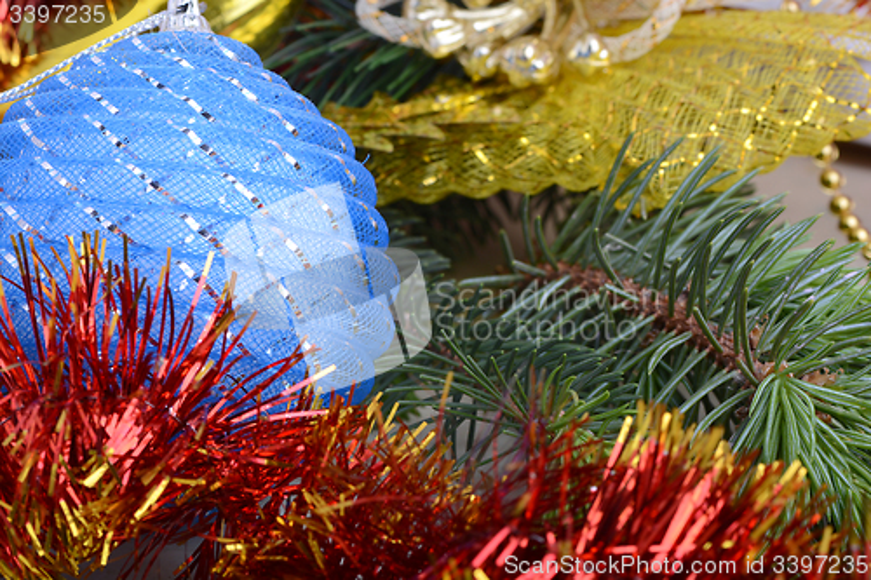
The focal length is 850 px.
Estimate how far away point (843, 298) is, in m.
0.143
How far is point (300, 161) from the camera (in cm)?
12.1
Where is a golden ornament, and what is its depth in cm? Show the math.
Location: (528, 61)
Endpoints: (500, 58), (558, 65)
Size in the image = sqrt((558 - 500)**2 + (65 - 58)**2) = 58 px
Real size ~ 1.2 cm
Depth = focal length * real size / size in the image = 850 * 1.2 / 58 = 17.6 cm
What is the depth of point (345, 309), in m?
0.123
